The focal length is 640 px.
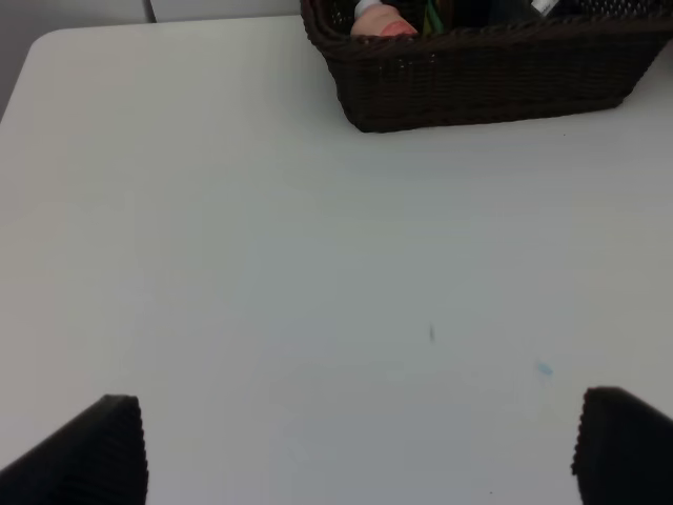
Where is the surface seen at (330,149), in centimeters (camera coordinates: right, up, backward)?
(-0.9, 8.5, -51.2)

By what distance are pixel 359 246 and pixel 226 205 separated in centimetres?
10.6

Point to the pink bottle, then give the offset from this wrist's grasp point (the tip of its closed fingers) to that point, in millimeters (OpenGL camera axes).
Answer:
(382, 18), offset (27, 212, -366)

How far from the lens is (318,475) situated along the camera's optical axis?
35.0 centimetres

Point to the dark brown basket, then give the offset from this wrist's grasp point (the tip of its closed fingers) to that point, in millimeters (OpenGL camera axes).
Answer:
(483, 79), offset (99, 159, -343)

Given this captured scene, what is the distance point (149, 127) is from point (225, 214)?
0.120m

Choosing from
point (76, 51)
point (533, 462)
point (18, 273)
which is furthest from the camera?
point (76, 51)

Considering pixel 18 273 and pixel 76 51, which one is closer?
pixel 18 273

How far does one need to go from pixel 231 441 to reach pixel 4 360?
154 mm

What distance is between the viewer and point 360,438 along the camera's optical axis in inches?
14.29

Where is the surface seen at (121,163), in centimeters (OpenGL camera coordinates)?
(-17.3, 7.2, -50.3)

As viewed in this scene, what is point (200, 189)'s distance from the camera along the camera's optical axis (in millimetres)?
485

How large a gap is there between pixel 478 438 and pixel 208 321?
18.1cm

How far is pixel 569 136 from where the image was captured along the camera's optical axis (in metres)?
0.520

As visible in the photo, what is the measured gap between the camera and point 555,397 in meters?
0.379

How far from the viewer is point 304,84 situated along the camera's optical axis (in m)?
0.564

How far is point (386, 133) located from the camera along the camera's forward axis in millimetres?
523

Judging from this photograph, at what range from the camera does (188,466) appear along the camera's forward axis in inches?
13.93

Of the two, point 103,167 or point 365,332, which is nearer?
point 365,332
